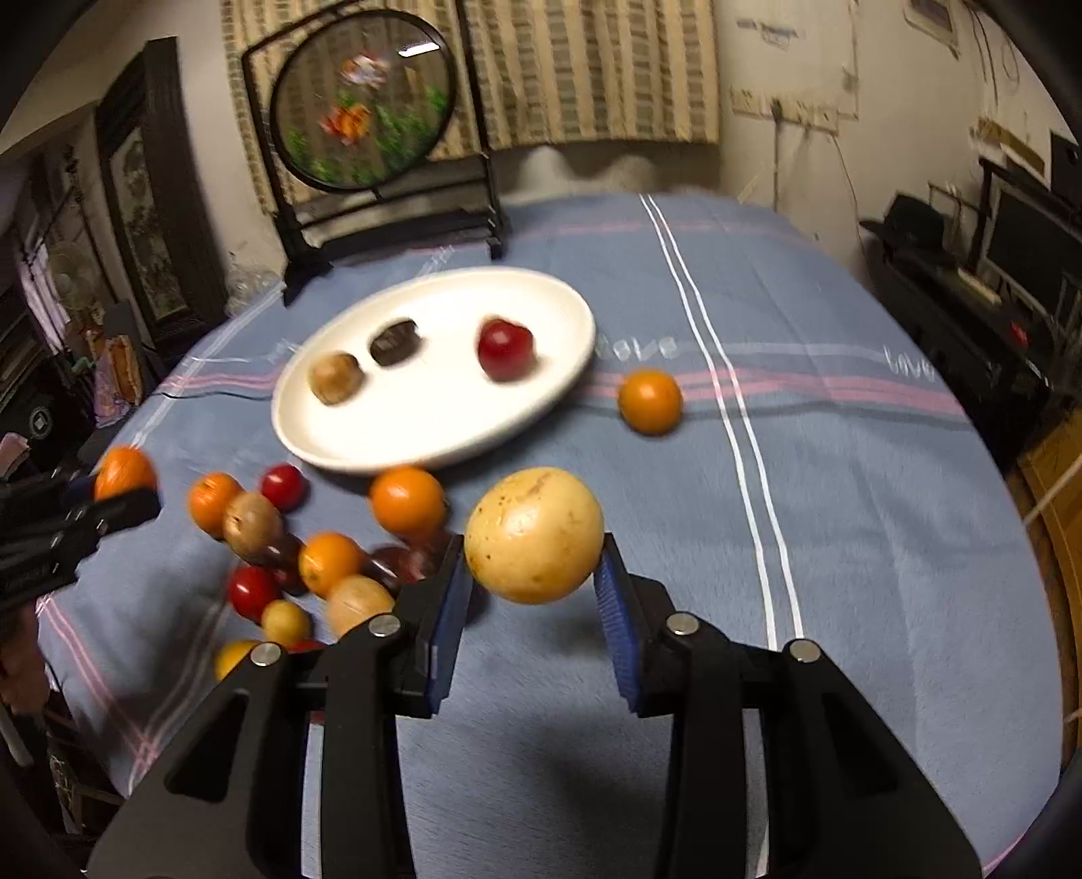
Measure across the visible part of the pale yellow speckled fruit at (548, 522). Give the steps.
Real size ≈ 3.7 cm
Opposite edges: (488, 591), (583, 483)
Size in the image = √((583 - 488)² + (591 - 483)²) = 144 px
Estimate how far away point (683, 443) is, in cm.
23.5
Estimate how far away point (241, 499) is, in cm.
20.8
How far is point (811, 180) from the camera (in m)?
0.826
